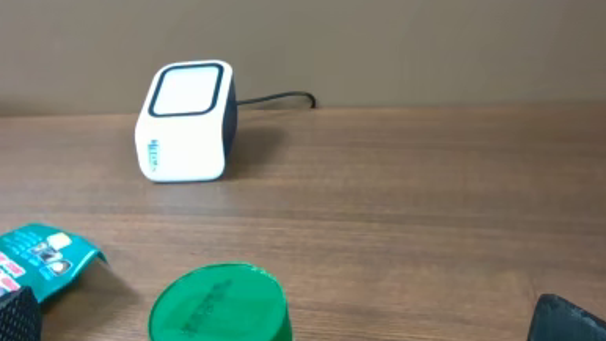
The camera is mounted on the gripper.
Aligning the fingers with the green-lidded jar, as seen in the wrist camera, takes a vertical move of 10 cm down.
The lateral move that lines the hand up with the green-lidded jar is 3 cm left.
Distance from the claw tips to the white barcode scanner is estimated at 41 cm.
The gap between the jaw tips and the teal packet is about 33 cm.
